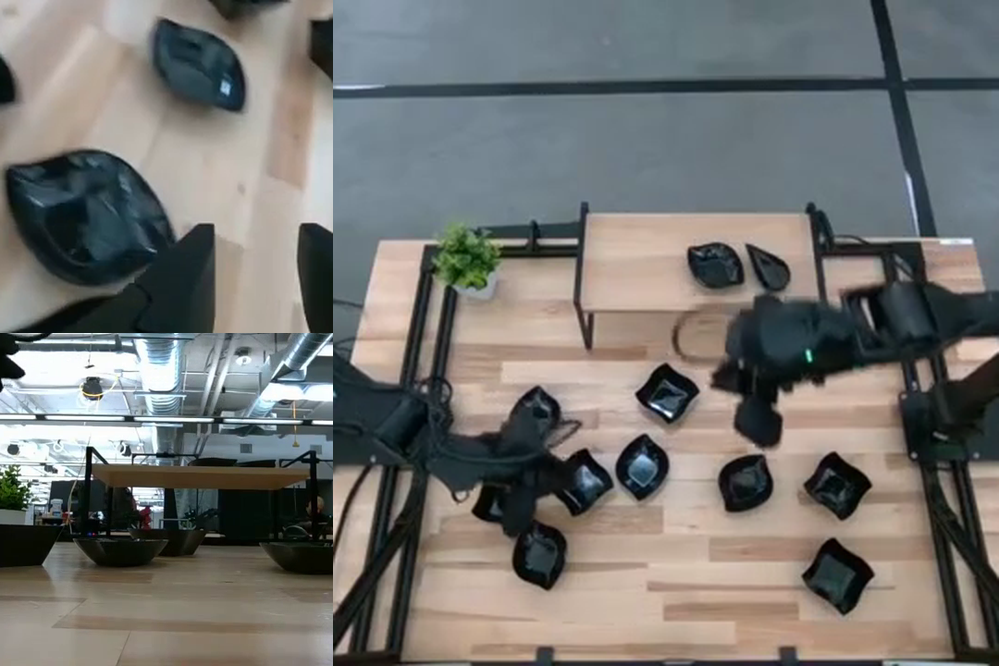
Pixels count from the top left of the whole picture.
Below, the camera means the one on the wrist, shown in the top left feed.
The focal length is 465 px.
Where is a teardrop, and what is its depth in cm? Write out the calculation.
Location: (87, 212)
Opposite edges: (65, 153), (116, 282)
Size in pixels = sqrt((116 - 65)**2 + (282 - 153)**2) = 139 px
Physical size ~ 8.6 cm
Distance from the camera = focal length * physical size / size in pixels = 465 * 8.6 / 139 = 28.8 cm
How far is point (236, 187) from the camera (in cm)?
36.4
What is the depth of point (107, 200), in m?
0.282
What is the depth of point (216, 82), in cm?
38.4
